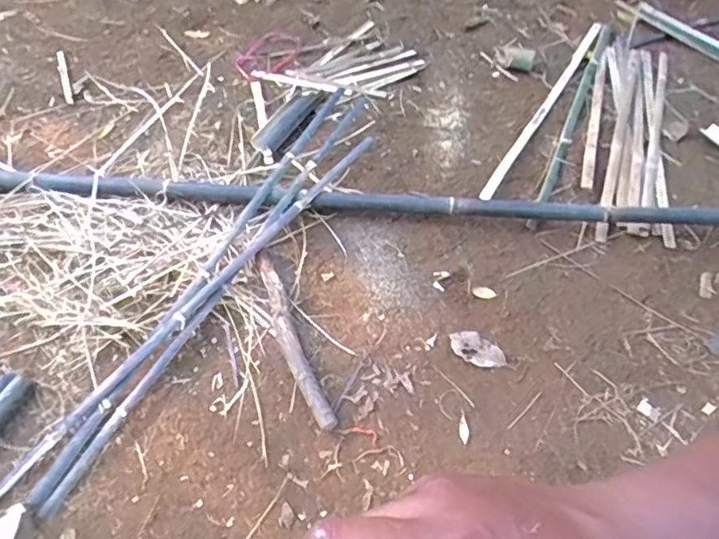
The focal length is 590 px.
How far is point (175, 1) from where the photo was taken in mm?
2580

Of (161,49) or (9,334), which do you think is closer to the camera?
(9,334)

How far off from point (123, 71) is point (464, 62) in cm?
131.1

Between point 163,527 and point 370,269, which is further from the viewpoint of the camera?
point 370,269

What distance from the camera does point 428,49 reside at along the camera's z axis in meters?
2.319

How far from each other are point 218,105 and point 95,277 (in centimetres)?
79.1

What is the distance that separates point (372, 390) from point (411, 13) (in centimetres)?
169.3

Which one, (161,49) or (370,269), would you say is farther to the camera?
(161,49)

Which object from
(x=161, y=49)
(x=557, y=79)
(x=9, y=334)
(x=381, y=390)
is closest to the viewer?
(x=381, y=390)

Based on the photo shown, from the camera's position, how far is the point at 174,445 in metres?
1.440

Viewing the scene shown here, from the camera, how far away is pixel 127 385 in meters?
1.522

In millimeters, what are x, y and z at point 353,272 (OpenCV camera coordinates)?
(-17, 8, 1689)

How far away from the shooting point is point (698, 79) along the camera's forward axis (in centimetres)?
194.1

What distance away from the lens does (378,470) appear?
4.485ft

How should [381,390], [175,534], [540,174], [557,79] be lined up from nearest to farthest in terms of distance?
1. [175,534]
2. [381,390]
3. [540,174]
4. [557,79]

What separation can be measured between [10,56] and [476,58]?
1865mm

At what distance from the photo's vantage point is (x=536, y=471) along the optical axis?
133.8 cm

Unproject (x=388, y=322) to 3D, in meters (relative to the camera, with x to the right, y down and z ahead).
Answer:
(0.077, 0.142, 1.589)

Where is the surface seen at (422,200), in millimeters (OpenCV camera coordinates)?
(181, -197, 1710)

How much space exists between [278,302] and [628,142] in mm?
1161

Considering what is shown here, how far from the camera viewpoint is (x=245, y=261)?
5.517 ft

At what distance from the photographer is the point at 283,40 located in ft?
7.871

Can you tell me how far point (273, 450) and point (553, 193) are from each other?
3.520ft
